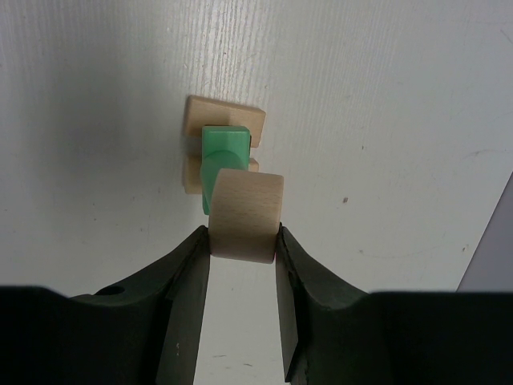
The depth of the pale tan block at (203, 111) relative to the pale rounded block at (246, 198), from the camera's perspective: farther.
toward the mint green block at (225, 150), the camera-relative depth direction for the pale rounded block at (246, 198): farther
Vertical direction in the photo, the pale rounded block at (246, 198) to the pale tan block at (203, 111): up.
